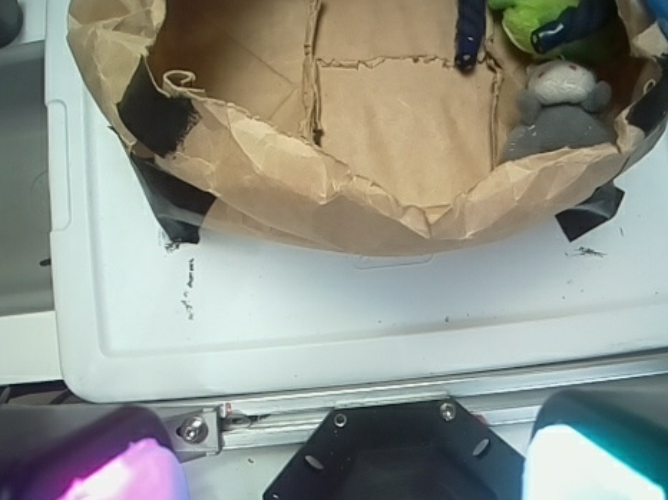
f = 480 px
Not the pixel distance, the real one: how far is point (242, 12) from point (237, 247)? 0.143 meters
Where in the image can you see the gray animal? (561, 111)
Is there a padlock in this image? no
